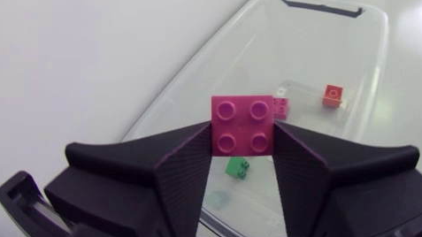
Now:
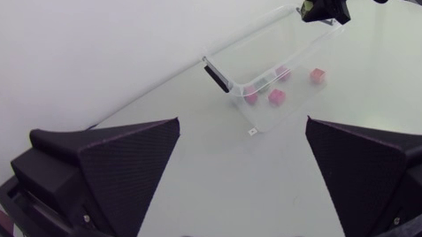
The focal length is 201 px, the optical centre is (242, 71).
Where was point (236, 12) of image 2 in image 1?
[171, 25]
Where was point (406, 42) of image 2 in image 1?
[403, 9]
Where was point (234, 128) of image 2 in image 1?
[243, 224]
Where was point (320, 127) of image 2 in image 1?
on the gripper
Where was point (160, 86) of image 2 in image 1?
hidden
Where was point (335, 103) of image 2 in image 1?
[373, 131]
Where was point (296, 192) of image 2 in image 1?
out of view
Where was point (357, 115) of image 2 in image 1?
[405, 136]
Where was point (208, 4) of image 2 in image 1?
[126, 26]
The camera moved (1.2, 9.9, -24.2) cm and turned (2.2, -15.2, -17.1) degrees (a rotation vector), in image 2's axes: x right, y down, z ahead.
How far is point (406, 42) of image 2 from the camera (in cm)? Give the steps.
Same point in image 1: (403, 9)
Lens distortion: too large to triangulate
Depth by eye: about 52.9 cm
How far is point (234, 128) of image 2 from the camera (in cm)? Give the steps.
Same point in image 1: (243, 224)
Lens distortion: too large to triangulate
Depth by eye: about 47.1 cm
